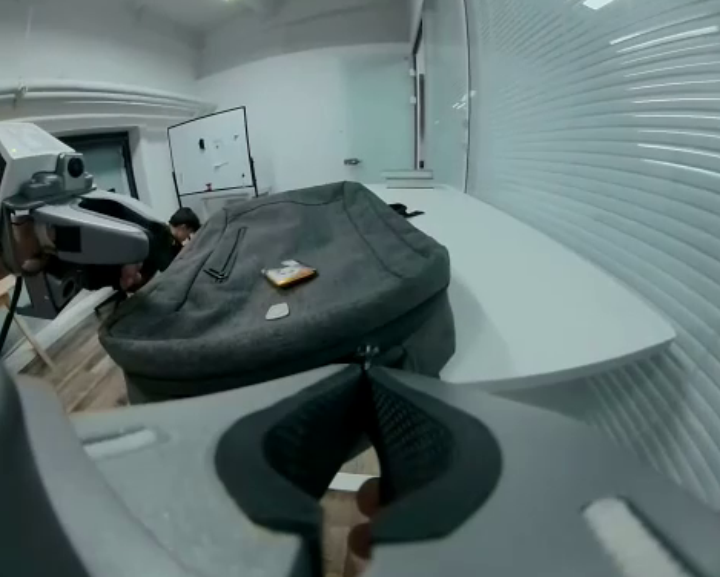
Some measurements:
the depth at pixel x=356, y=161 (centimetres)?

267.1 centimetres.

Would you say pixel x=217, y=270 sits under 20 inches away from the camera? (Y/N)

Y.

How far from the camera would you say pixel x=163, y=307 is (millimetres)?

184 millimetres.

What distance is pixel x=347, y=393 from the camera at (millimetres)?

99 millimetres.

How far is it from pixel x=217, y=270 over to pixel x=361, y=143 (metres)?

2.932 metres.

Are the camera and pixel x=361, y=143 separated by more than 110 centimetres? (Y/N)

Y.

